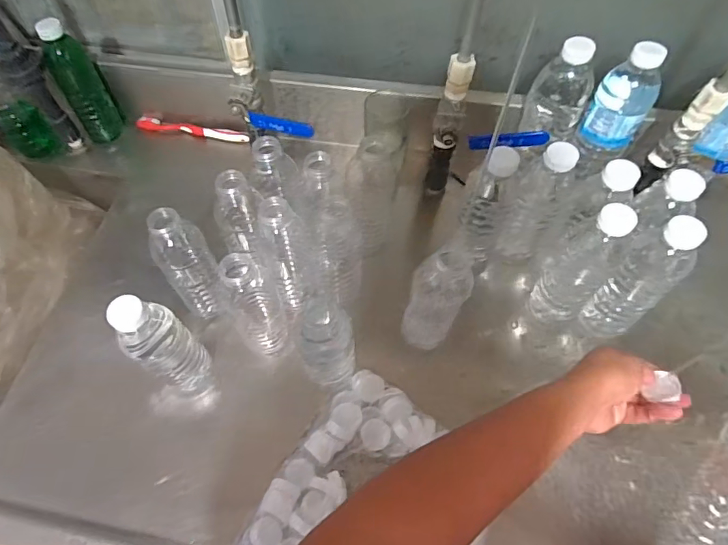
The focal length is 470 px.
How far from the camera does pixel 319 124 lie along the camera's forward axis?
28.20 inches

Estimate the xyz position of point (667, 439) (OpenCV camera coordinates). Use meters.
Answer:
(0.315, 0.176, 0.509)

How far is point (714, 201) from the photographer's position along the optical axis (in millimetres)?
690

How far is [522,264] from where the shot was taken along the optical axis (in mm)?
659

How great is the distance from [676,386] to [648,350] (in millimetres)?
152

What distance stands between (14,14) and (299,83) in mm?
539

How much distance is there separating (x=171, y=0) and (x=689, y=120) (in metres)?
0.71

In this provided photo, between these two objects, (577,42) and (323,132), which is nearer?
(577,42)

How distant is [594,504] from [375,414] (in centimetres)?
23.3

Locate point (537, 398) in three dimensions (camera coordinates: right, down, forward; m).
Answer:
(0.138, 0.103, 0.387)

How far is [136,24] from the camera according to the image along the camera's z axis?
784 millimetres

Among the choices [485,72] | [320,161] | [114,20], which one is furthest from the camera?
[114,20]

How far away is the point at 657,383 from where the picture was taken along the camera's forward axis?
1.487 feet

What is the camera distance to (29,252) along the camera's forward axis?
2.006 feet

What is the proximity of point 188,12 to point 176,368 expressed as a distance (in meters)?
0.57

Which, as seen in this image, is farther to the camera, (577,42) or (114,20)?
(114,20)

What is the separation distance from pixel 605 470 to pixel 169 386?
0.48 metres

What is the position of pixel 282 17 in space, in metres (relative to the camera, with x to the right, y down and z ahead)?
(-0.118, -0.359, 0.684)

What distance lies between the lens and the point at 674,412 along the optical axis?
0.43 metres

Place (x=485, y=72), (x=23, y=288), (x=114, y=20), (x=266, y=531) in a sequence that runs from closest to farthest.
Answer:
(x=266, y=531) → (x=23, y=288) → (x=485, y=72) → (x=114, y=20)

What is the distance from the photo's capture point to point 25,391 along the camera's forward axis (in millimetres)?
546

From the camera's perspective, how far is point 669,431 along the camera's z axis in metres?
0.51

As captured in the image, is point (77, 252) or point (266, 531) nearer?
point (266, 531)
